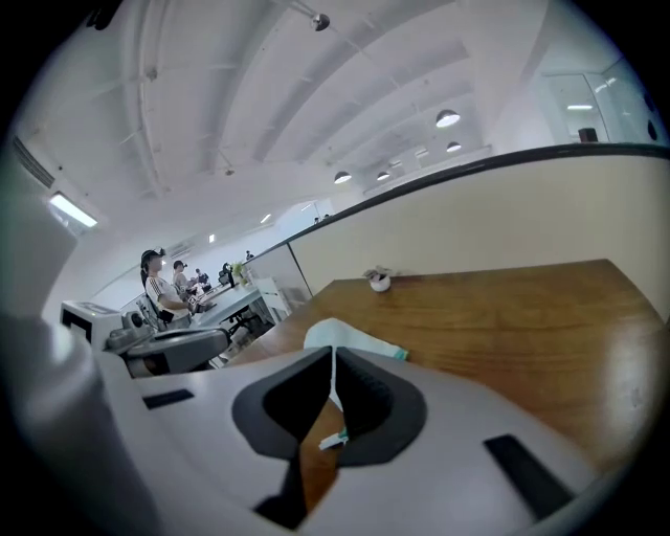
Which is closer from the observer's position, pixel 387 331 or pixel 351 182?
pixel 387 331

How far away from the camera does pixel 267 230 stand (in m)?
4.863

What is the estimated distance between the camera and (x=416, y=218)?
410 mm

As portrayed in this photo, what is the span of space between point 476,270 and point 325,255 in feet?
1.936

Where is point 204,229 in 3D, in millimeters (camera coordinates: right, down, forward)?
(-3022, -868, 2917)

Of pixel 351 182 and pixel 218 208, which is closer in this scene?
pixel 218 208

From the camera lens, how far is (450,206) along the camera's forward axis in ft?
1.107

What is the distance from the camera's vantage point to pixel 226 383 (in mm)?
48

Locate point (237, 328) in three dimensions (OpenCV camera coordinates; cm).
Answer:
(-166.4, 100.4, 226.8)

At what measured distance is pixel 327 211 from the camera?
18.025ft

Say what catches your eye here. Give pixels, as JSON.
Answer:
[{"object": "pouch", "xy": [352, 341]}]

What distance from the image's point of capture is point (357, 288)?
57.6cm

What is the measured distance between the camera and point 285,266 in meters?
1.047

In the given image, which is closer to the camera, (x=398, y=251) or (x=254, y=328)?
(x=398, y=251)

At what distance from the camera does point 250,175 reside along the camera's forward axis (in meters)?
3.388

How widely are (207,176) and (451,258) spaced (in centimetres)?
460.2

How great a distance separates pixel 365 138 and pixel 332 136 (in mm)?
1103

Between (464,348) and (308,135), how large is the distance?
4698mm
